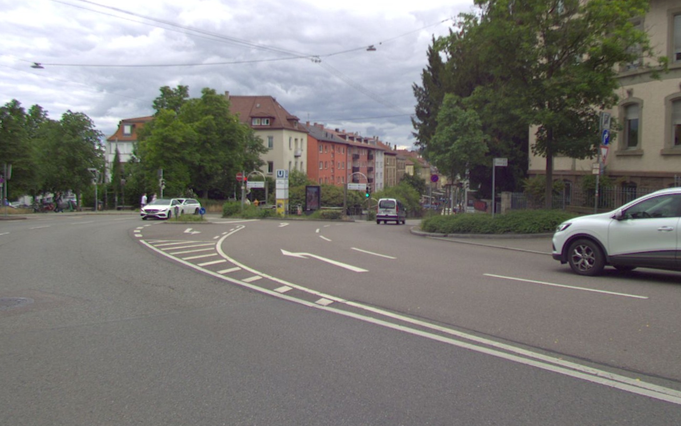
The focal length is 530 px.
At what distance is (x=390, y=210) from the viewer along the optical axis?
118 ft

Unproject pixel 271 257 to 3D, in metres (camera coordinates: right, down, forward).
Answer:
(-1.71, 1.06, 13.45)

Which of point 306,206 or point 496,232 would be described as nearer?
point 496,232

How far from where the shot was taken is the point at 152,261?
12.4 meters

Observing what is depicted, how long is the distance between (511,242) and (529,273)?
968cm

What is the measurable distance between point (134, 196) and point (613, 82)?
60.8 m

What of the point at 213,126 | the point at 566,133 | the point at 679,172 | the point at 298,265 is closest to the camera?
the point at 298,265

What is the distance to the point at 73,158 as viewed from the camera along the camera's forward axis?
158 feet

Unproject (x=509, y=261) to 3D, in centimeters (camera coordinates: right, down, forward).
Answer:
(421, 117, 1305)

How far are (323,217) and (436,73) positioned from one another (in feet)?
43.5

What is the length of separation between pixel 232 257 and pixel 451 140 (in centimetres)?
1431

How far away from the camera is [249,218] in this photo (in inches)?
1573

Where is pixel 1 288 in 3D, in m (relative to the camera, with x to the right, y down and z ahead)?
(-5.47, 1.16, 8.84)

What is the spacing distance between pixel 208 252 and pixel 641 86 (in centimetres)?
2019

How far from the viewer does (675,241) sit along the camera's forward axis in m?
8.37

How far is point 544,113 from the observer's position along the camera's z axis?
66.0ft

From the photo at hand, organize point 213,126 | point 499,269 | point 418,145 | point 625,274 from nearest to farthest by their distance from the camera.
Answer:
point 625,274 → point 499,269 → point 418,145 → point 213,126

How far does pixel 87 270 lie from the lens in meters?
10.7

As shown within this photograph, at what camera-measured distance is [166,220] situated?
36.0m

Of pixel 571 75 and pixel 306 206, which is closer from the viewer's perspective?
pixel 571 75

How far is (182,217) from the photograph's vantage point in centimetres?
3220

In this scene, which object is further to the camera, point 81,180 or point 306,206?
point 81,180

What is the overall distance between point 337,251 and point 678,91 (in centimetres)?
1694
